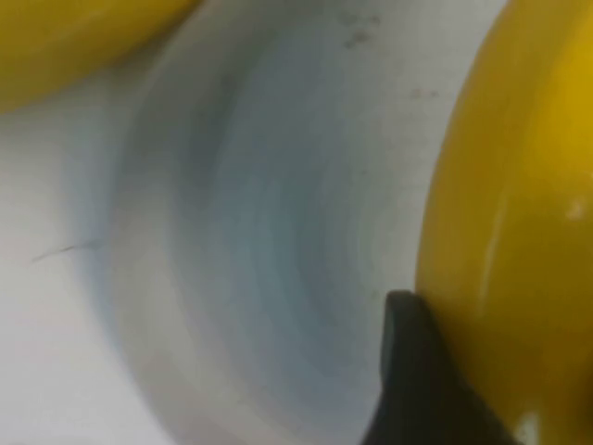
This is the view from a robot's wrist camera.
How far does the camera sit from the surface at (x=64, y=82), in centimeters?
17.1 cm

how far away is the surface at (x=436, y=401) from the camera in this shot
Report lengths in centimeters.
7.6 cm

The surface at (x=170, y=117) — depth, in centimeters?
19.2 cm

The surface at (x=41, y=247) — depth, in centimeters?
19.7 cm

